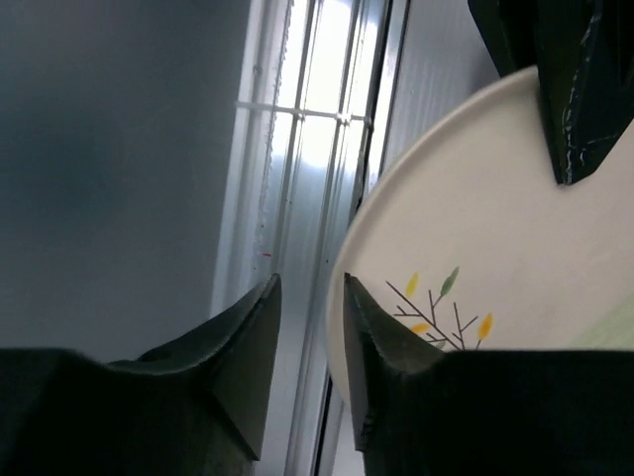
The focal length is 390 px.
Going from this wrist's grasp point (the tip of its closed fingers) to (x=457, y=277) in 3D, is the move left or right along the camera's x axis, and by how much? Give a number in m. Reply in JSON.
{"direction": "right", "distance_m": 0.063}

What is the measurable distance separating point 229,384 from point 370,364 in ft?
0.09

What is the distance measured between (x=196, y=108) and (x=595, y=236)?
0.25 meters

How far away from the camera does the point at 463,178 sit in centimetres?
15.8

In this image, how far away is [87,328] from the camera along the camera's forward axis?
0.994 feet

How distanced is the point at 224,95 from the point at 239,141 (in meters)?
0.03

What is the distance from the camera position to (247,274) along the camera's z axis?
274mm

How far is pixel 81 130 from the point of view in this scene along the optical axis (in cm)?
29.2

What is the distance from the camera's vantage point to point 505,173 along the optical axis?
16.0cm

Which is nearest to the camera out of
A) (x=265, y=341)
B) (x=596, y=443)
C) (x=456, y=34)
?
(x=596, y=443)

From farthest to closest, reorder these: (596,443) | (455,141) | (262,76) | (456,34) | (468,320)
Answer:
(262,76), (456,34), (468,320), (455,141), (596,443)

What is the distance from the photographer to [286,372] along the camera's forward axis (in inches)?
10.80

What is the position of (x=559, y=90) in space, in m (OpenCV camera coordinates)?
(0.081, -0.051, 0.135)

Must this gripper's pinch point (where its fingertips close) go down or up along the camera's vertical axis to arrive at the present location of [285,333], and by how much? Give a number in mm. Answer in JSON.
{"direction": "down", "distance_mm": 49}

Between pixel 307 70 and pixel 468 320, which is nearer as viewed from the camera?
pixel 468 320

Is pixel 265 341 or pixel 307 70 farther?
pixel 307 70

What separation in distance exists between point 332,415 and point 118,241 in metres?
0.20

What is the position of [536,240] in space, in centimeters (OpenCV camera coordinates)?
(9.3, 0.2, 17.2)

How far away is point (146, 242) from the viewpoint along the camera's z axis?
28.9 cm

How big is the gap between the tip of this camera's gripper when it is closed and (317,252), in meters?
0.12

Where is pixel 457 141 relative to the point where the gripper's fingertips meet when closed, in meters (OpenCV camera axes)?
(0.056, -0.055, 0.003)

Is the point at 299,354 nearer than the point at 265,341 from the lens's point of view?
No

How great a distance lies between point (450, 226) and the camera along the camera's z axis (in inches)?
6.47

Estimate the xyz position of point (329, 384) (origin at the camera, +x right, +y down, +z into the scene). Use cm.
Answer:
(0.2, 10.2, 27.0)

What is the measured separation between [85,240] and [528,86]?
30.8 centimetres

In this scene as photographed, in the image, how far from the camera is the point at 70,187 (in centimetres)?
29.7

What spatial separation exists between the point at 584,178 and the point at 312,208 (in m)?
0.15
